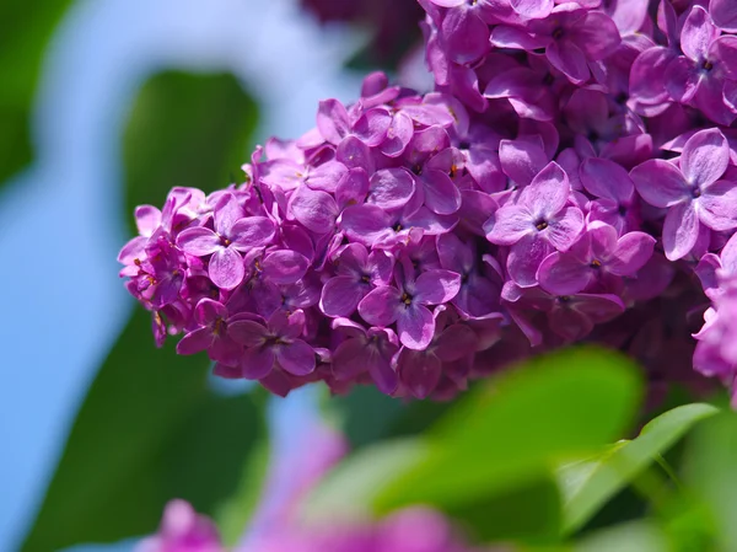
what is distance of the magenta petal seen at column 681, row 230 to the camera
0.284 m
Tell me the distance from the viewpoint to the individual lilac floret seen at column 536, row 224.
0.284 m
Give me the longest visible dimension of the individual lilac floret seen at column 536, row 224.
0.019 m
